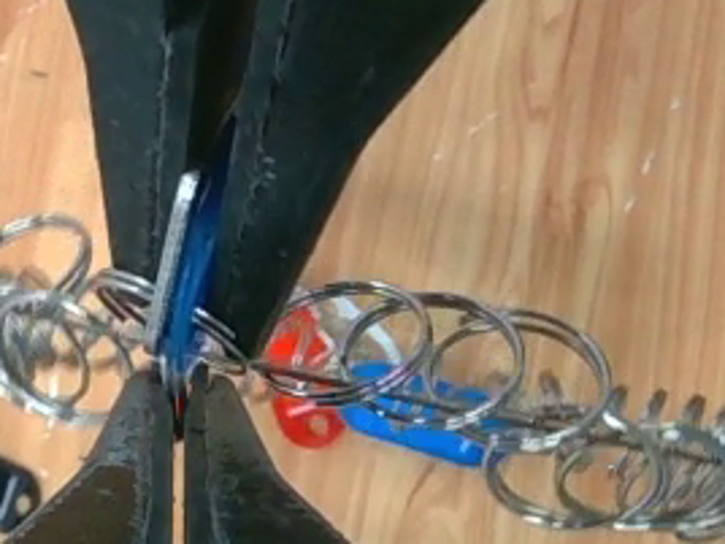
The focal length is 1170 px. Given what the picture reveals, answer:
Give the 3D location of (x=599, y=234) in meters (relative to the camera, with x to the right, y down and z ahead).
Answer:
(0.060, -0.010, 0.317)

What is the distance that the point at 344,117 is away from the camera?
0.088 m

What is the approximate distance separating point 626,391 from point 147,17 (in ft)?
0.799

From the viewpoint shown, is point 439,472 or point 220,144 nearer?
point 220,144

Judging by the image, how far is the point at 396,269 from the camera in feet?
1.090

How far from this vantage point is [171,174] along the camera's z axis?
0.099m

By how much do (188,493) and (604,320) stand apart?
0.225 m

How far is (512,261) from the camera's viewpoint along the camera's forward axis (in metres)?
0.322

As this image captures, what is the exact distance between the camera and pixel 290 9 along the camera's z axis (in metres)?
0.080

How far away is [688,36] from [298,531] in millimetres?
253

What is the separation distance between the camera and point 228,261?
0.106 metres

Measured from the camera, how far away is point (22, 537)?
89 millimetres

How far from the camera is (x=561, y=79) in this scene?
324mm

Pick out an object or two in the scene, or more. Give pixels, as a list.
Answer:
- keyring (623, 458)
- blue key (426, 439)
- red key (298, 415)

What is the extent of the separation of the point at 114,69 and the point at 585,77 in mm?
247

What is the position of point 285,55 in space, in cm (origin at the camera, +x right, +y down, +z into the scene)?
(-0.6, -1.5, 8.3)
